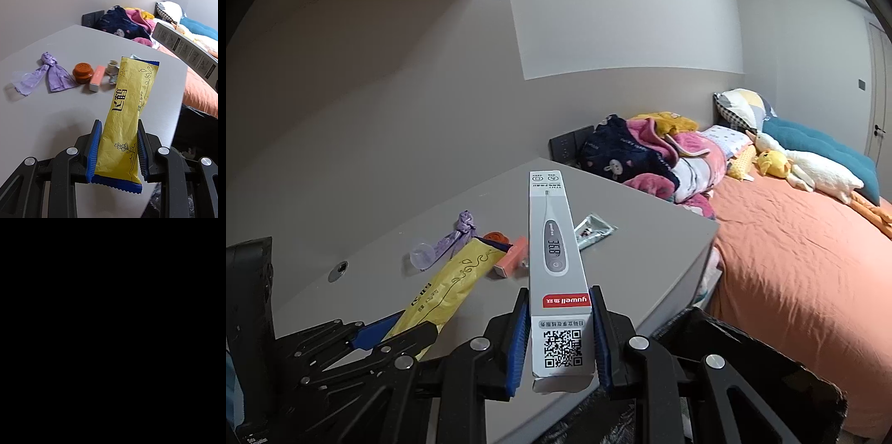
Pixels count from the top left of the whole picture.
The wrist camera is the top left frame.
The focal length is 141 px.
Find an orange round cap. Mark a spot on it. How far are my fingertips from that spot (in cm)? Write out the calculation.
Where the fingertips would meet: pixel (119, 129), depth ≈ 13.1 cm
Orange round cap: pixel (82, 70), depth ≈ 28.0 cm
Ahead = object depth - fingertip depth = 28.0 - 13.1 = 14.9 cm
Right of the fingertips ≈ -7.5 cm
Down from the fingertips ≈ -8.1 cm
Total distance = sqrt(ahead^2 + right^2 + down^2) = sqrt(14.9^2 + (-7.5)^2 + (-8.1)^2) = 18.5 cm
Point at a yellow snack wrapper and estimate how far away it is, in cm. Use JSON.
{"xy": [129, 107], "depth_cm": 11.7}
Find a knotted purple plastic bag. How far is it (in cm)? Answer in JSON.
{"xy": [49, 75], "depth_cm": 28.7}
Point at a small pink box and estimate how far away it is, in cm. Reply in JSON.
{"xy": [97, 78], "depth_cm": 28.8}
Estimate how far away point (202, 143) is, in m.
0.469
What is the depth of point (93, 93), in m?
0.281
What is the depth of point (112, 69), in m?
0.321
